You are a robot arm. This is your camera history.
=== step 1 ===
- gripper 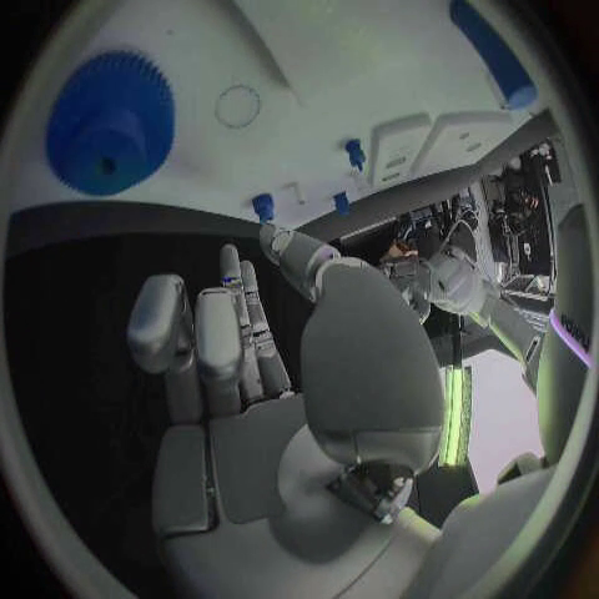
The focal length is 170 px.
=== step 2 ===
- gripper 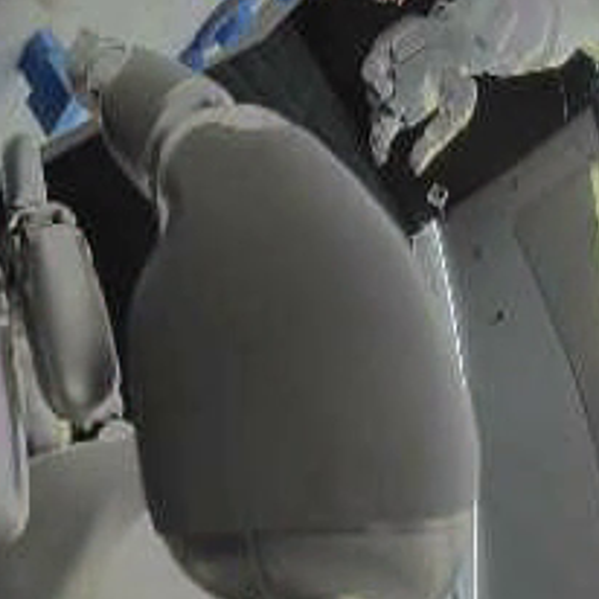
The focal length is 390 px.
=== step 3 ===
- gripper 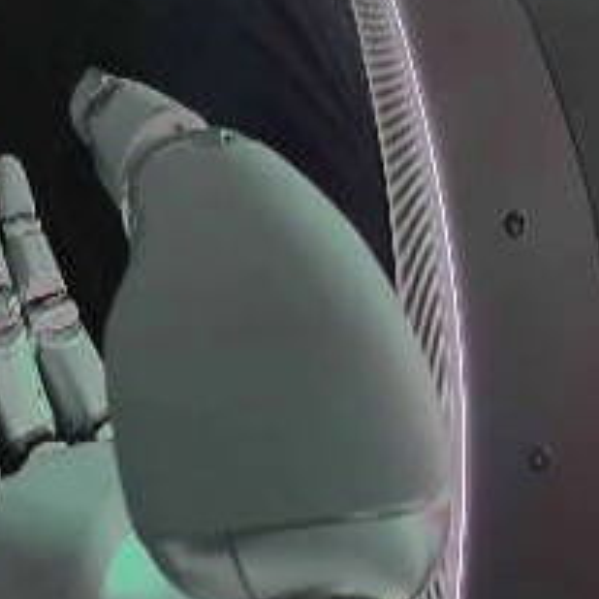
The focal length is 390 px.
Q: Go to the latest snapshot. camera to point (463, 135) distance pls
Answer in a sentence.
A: Along the camera's viewing axis, point (463, 135) is 1405 mm out.
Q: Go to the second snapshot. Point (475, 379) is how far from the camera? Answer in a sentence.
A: Seen from the camera, point (475, 379) lies at a depth of 1929 mm.
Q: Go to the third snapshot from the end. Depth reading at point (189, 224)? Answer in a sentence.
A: The distance from the camera to point (189, 224) comes out to 156 mm.
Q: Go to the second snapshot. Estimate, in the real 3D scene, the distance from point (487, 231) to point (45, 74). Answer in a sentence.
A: The vector from point (487, 231) to point (45, 74) has a length of 2847 mm.
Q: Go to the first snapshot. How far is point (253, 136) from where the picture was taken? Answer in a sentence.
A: The depth of point (253, 136) is 89 mm.
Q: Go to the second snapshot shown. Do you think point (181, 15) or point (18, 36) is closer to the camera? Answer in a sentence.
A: Of point (181, 15) and point (18, 36), the lower depth value goes to point (18, 36).
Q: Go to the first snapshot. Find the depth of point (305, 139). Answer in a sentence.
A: The estimated depth of point (305, 139) from the camera is 106 mm.
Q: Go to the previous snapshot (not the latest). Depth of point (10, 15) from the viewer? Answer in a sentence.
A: Point (10, 15) sits 73 mm from the camera.
